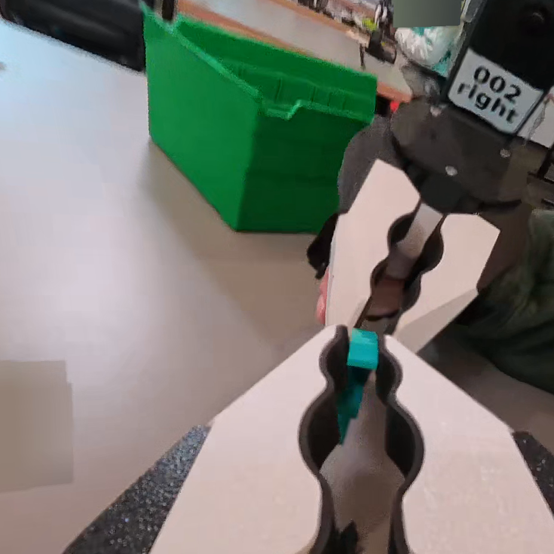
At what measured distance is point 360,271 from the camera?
0.18 m

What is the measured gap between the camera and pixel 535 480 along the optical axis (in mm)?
71

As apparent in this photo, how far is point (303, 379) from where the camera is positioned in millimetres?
108

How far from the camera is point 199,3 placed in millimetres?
1767

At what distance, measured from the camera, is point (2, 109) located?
1.624 ft

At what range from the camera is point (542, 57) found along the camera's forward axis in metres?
0.21

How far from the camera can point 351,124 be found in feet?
1.28

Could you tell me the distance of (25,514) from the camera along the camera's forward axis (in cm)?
17.4
